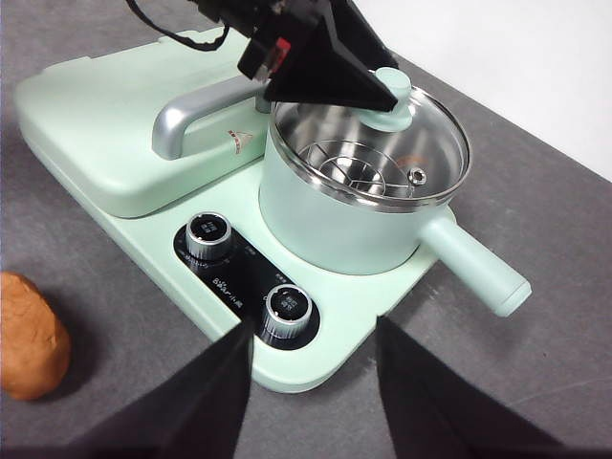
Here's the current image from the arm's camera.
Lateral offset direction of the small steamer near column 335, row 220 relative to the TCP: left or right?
right
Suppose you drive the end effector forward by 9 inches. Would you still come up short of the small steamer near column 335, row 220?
No.
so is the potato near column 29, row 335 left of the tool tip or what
Yes.
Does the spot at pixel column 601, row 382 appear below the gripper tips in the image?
Yes.
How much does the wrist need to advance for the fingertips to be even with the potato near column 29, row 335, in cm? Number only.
12.9
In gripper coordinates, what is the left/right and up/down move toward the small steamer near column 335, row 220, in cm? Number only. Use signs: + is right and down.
1.5, 3.3
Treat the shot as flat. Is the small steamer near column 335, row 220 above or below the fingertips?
Above.
